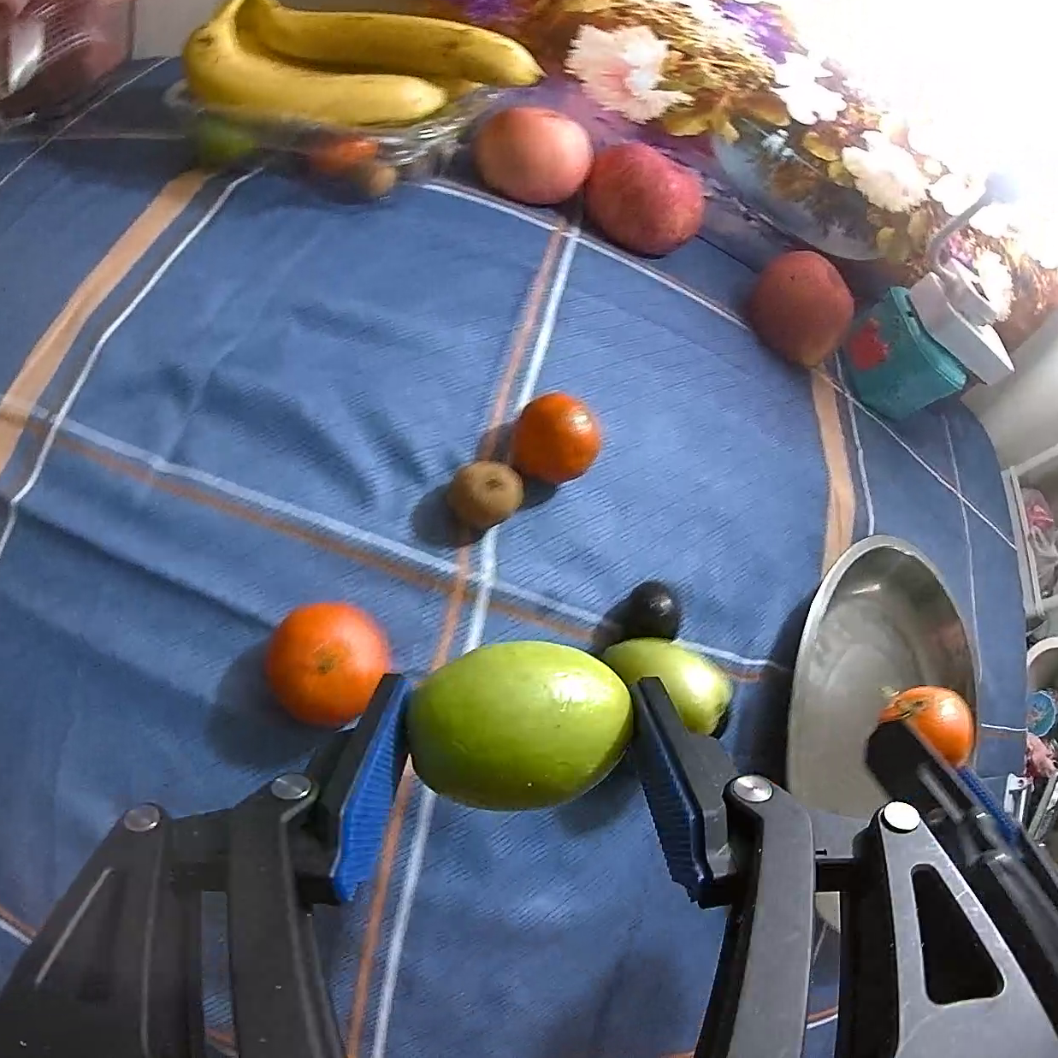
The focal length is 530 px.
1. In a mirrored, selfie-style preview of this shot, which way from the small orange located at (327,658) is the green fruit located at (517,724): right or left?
Left
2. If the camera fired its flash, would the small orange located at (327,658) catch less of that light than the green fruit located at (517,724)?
Yes
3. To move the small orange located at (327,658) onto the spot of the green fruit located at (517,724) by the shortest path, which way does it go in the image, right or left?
Right
